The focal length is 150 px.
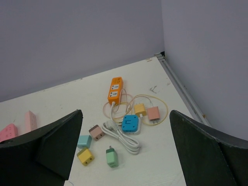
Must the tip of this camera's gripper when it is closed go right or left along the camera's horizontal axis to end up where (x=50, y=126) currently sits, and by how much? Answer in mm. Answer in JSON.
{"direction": "left", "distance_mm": 49}

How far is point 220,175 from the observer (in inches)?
2.78

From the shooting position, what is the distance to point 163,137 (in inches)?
19.78

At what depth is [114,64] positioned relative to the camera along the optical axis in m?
0.89

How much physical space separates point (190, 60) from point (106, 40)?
437 mm

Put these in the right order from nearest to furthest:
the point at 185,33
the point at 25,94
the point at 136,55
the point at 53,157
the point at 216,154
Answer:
the point at 216,154, the point at 53,157, the point at 185,33, the point at 136,55, the point at 25,94

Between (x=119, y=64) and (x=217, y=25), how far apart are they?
23.24 inches

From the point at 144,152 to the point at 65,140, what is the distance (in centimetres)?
41.4

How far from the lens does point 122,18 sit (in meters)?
0.73

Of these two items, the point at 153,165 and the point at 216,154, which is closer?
the point at 216,154

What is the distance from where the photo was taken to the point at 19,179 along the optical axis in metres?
0.07

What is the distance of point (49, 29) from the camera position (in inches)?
28.15

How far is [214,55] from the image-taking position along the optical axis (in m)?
0.42

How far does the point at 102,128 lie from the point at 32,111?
450 millimetres

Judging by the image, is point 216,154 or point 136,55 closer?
point 216,154

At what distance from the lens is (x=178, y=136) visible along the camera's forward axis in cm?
12.5

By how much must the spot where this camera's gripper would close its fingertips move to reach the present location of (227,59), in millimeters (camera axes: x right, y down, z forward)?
(246, -107, 220)

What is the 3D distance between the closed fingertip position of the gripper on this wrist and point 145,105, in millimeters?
476

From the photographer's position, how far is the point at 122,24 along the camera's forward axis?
29.56 inches

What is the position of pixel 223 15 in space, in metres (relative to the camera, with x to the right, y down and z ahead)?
(0.218, -0.180, 0.339)

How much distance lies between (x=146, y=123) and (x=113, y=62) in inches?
18.12

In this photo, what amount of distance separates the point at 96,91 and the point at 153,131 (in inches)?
14.41

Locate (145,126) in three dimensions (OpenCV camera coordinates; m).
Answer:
(0.066, 0.113, 0.548)

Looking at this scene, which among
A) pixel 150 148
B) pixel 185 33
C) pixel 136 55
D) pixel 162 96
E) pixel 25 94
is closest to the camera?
pixel 150 148

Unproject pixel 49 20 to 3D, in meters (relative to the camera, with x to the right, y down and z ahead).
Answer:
(-0.353, -0.345, 0.688)

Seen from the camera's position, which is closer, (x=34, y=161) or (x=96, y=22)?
(x=34, y=161)

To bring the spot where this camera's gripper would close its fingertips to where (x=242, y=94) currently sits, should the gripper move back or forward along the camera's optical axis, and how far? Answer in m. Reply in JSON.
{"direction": "forward", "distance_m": 0.201}
